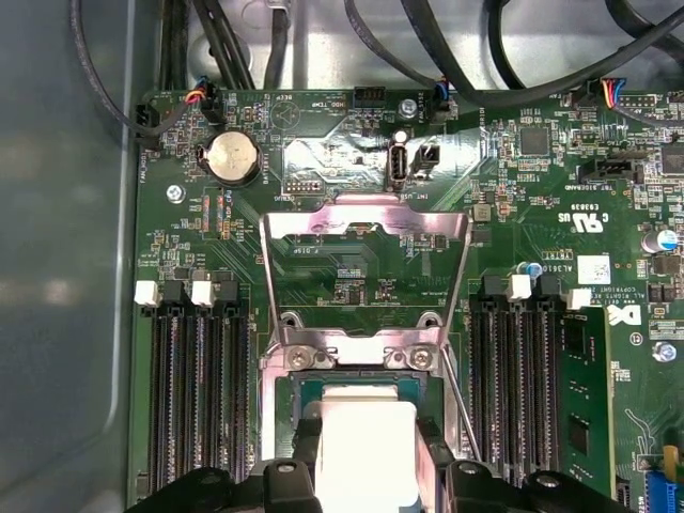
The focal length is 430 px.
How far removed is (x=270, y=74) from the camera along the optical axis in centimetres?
19.0

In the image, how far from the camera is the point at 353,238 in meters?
0.17

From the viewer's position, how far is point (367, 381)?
15.8cm

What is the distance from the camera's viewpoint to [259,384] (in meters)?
0.17

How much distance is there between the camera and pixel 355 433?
144mm

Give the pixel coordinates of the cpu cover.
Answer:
[363, 222]

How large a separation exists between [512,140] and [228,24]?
134 millimetres

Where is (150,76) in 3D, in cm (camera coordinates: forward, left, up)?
(18.4, 8.3, 8.1)

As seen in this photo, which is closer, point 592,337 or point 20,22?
point 20,22

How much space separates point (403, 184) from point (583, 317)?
8.1cm

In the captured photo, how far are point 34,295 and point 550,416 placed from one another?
0.585 ft

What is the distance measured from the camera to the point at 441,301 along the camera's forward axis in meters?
0.17

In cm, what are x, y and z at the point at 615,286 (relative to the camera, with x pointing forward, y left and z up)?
(16.8, -11.0, -1.0)

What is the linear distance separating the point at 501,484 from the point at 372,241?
0.10 metres

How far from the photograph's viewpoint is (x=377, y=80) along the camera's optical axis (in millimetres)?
189

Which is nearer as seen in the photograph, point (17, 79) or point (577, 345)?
point (17, 79)

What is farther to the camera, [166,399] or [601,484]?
[166,399]

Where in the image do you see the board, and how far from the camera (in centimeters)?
(353, 267), 16.9 centimeters

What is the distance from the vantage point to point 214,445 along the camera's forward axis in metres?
0.16
